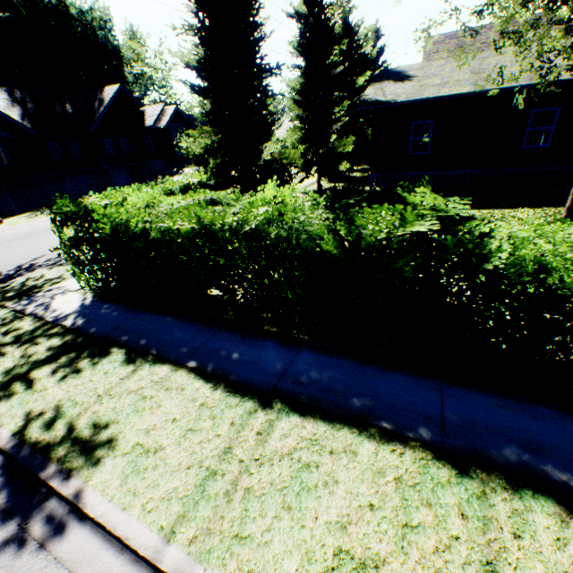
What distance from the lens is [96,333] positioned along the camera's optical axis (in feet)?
20.0

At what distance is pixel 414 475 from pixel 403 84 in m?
18.7

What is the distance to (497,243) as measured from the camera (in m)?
3.60

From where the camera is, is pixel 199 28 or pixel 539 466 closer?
pixel 539 466

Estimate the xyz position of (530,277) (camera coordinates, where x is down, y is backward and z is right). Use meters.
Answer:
(-0.10, -3.33, 2.84)

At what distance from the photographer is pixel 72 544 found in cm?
289

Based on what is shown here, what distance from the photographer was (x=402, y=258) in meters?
3.79

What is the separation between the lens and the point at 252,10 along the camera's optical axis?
956 cm

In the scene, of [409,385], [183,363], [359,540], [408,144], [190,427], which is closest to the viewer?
[359,540]

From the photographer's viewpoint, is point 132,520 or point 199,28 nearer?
point 132,520

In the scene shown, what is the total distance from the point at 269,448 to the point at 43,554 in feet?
7.87

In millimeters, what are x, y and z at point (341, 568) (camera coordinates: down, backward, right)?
(2424, -2459, 473)

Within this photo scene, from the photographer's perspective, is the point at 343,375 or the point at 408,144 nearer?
the point at 343,375

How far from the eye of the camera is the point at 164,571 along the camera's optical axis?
2574mm

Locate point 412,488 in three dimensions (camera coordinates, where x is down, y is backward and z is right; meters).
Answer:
(2.08, -2.96, 1.30)

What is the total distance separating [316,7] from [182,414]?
65.5ft

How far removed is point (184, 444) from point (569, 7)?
1098 centimetres

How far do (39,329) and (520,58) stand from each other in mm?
12171

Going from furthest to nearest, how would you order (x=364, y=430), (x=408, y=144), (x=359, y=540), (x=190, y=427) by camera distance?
(x=408, y=144) → (x=190, y=427) → (x=364, y=430) → (x=359, y=540)

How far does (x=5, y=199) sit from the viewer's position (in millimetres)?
25625

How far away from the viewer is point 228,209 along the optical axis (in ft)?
16.6

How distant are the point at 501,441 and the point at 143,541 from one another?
3.95m

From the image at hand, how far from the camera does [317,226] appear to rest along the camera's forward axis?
407 centimetres
